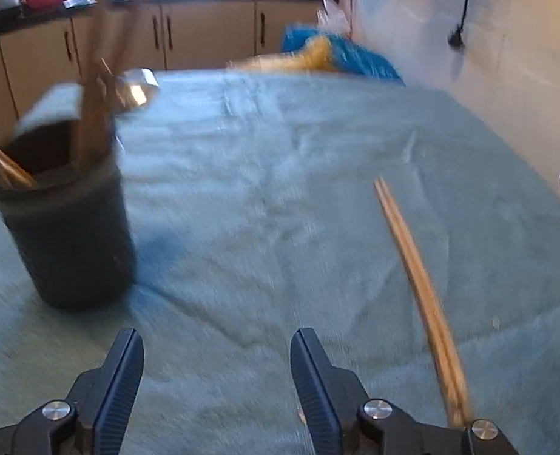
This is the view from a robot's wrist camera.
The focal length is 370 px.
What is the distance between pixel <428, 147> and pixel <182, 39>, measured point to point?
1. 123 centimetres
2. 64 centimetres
1. 123 centimetres
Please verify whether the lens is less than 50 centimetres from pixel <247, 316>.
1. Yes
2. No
1. Yes
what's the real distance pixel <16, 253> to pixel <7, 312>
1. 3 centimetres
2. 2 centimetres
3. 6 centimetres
3. 6 centimetres
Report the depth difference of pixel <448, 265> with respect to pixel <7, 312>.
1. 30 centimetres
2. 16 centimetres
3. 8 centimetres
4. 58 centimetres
3. 8 centimetres
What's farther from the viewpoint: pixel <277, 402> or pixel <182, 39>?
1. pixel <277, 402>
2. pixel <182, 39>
2. pixel <182, 39>
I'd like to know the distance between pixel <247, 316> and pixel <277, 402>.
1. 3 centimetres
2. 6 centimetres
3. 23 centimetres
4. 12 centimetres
2. 6 centimetres
